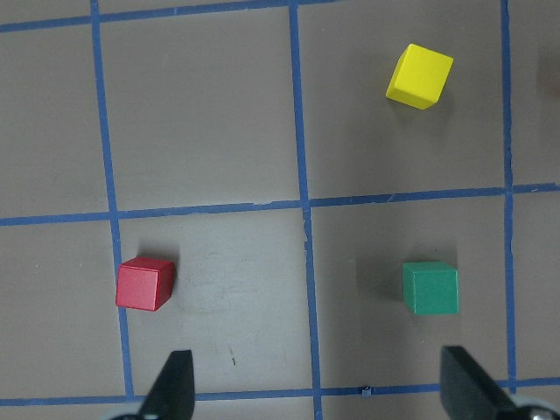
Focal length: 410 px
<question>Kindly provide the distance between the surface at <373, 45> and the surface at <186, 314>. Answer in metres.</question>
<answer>0.398 meters</answer>
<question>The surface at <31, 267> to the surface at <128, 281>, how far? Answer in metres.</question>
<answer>0.157 meters</answer>
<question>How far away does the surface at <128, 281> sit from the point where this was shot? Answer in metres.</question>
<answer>0.462 meters</answer>
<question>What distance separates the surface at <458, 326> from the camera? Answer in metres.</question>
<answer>0.496 meters</answer>
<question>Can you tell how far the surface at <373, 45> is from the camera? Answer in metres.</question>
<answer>0.477 meters</answer>
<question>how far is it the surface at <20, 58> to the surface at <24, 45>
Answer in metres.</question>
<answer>0.016 meters</answer>
